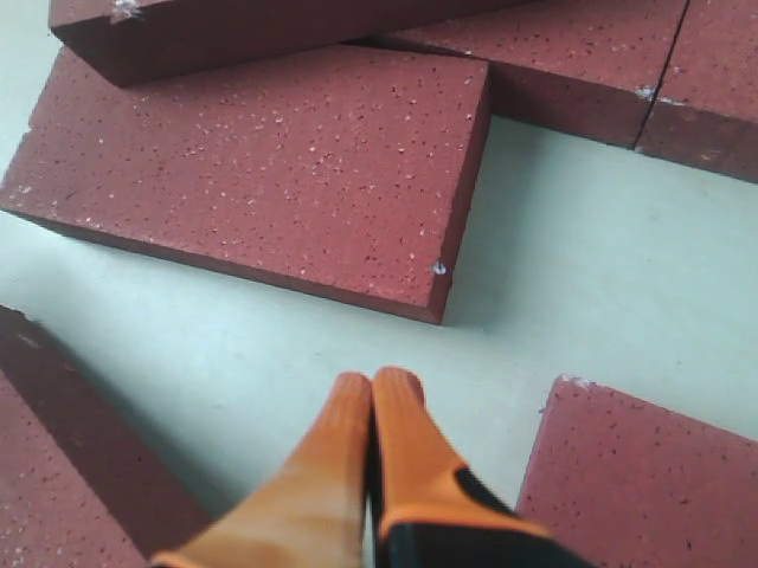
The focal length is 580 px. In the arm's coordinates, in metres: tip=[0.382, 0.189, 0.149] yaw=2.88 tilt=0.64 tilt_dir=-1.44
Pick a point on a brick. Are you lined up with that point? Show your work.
Brick: at (272, 165)
Going straight down, the gripper lands at: (465, 403)
Gap right in the image ~ -0.085 m
Gap up in the image ~ 0.111 m
Image right, in the arm's axes = (cos(yaw), sin(yaw)) = (cos(2.88), sin(2.88)) = (-0.966, 0.259)
Image up, in the arm's axes = (-sin(yaw), cos(yaw)) = (-0.259, -0.966)
Move = gap right * image right + gap up * image up = -0.085 * (-0.966, 0.259) + 0.111 * (-0.259, -0.966) = (0.053, -0.129) m
New position = tip + move = (0.382, 0.189) + (0.053, -0.129) = (0.435, 0.060) m
Distance to move = sqrt(0.053**2 + (-0.129)**2) = 0.139 m
Lined up (within 0.02 m)? 0.139 >= 0.02, so no
